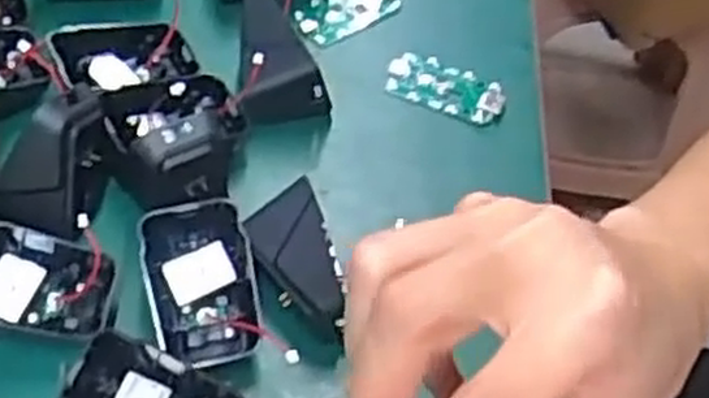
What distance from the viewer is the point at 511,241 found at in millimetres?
240

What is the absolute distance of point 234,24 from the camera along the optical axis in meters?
0.55

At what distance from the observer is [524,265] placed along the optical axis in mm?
237

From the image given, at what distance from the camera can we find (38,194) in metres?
0.43

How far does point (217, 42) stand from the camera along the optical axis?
54.3 cm

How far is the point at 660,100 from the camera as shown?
159.2cm

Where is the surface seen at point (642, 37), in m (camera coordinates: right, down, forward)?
(0.292, -0.165, 0.974)

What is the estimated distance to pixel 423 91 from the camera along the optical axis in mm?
525

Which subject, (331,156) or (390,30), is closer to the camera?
(331,156)

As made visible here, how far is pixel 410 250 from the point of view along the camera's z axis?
24.2 cm

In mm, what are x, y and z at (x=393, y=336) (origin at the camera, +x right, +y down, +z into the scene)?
(9, 32, 227)

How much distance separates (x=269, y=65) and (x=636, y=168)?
87.9 cm

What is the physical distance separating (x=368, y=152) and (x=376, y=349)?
27.9cm

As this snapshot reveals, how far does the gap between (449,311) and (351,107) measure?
0.29 metres

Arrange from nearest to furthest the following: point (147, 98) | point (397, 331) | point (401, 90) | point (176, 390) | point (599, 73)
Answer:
1. point (397, 331)
2. point (176, 390)
3. point (147, 98)
4. point (401, 90)
5. point (599, 73)

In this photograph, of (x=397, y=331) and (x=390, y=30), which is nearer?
(x=397, y=331)

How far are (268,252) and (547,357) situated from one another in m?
0.21

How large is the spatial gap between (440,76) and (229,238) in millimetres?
166

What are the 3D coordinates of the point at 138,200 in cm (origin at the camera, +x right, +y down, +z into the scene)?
(-10.3, 0.1, 46.8)

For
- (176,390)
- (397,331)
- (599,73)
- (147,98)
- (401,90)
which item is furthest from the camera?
(599,73)

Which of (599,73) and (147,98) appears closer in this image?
(147,98)

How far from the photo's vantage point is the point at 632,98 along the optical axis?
1.58 meters
